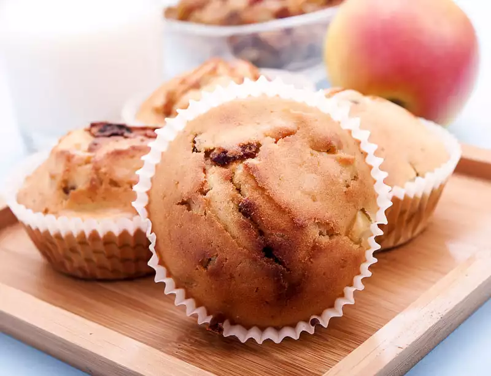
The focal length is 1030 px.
Q: Not the length, the width: how wide is the muffin at (x=260, y=211)? Give it in mm.
A: 66
Q: open gripper how much for the white paper muffin liner at (x=286, y=95)? Give it in mm.
A: 72
